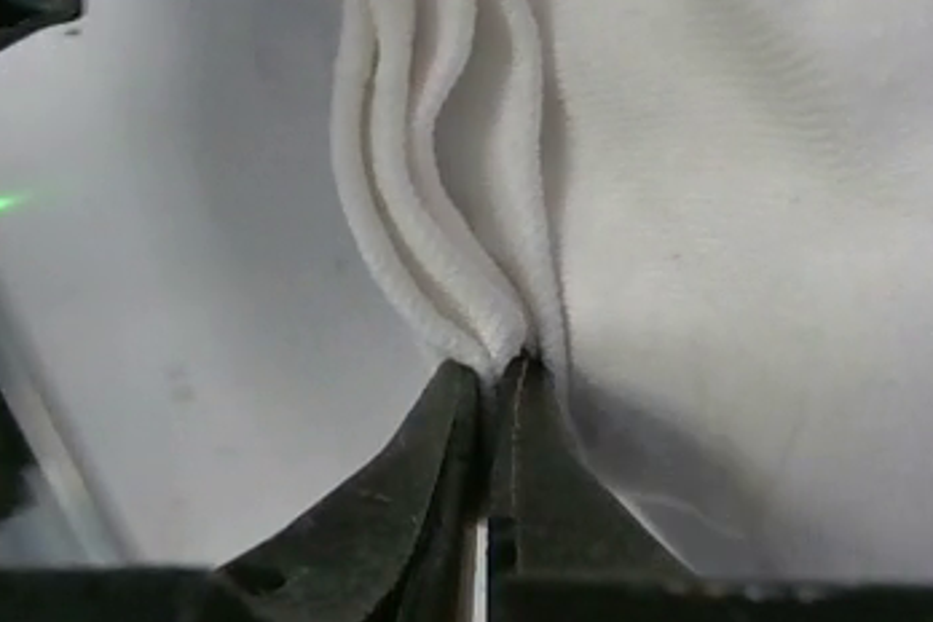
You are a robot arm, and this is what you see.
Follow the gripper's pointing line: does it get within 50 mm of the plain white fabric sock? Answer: no
